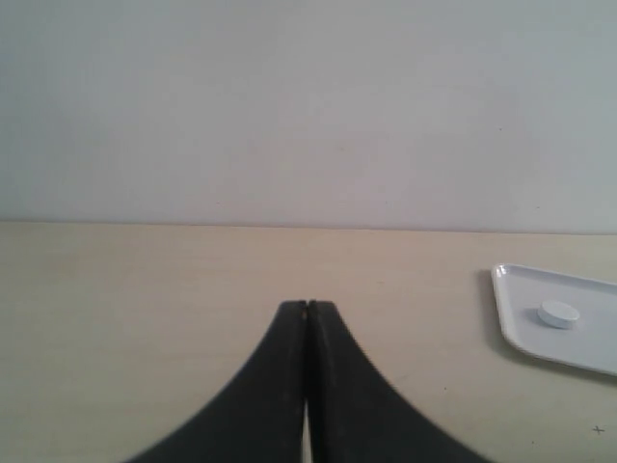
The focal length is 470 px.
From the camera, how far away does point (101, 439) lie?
34.1 cm

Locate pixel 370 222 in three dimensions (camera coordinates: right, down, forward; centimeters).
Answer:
(9.7, 1.8, 70.9)

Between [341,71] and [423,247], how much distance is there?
26.8 centimetres

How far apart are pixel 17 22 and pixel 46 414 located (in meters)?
0.42

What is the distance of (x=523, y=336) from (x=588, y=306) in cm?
12.8

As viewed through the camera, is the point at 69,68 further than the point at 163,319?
Yes

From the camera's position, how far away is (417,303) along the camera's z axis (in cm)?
54.1

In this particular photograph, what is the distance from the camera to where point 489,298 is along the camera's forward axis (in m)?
0.56

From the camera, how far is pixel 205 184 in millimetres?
651

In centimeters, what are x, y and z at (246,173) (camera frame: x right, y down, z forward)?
(-8.2, -5.1, 64.9)

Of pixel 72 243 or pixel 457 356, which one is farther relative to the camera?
pixel 72 243

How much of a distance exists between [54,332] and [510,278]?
520 millimetres

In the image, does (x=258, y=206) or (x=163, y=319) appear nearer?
(x=163, y=319)

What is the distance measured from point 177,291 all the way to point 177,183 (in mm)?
181

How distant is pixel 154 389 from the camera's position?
38.9 cm

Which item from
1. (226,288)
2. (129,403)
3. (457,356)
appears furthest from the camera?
(226,288)

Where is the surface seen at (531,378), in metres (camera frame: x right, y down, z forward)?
(0.207, 0.155, 0.440)

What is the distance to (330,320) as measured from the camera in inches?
4.10

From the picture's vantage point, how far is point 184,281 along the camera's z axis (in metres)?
0.54

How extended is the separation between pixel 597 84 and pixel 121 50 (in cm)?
60.7

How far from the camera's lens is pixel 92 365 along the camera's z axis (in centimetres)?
40.8

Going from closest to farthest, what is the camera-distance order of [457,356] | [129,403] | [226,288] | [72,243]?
[129,403], [457,356], [226,288], [72,243]

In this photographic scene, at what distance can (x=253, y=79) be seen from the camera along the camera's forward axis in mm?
588
